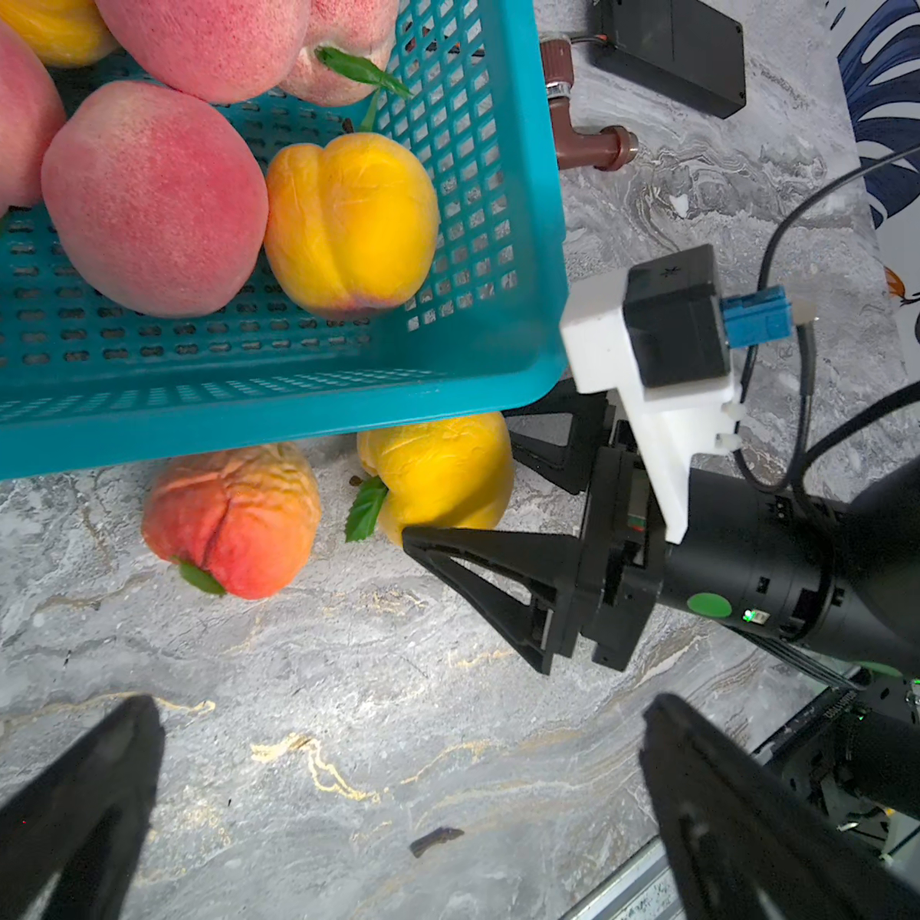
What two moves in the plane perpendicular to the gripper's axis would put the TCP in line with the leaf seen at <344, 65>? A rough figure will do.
Left 3 cm; up 12 cm
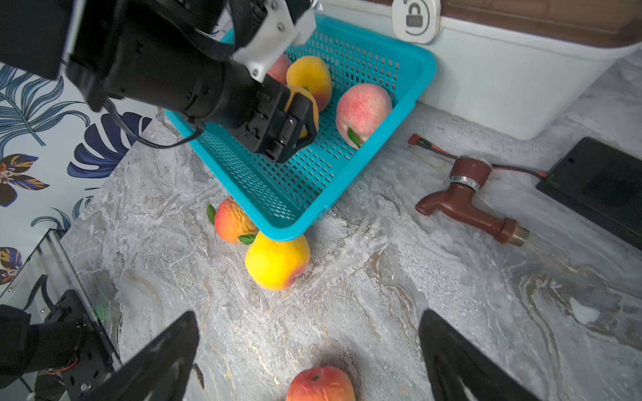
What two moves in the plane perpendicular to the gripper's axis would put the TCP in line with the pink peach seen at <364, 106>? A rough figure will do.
Right 6 cm; up 6 cm
